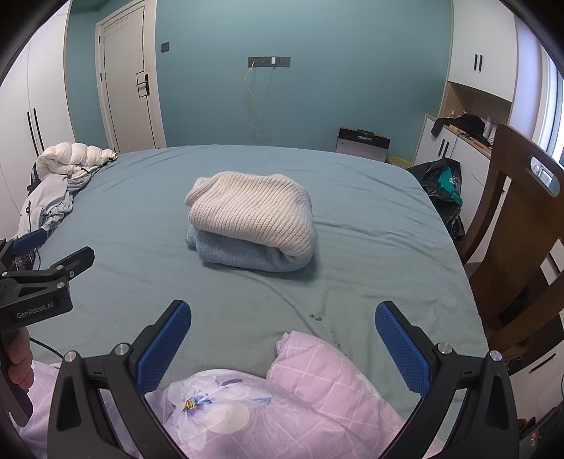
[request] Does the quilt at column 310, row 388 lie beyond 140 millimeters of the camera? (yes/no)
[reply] Yes
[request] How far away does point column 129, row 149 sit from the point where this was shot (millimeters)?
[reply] 1819 millimeters
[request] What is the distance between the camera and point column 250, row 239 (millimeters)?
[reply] 416 millimeters
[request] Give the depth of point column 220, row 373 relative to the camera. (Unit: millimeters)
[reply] 232 millimeters
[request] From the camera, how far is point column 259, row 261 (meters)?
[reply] 0.45 meters
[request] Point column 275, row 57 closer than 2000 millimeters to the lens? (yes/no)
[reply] Yes
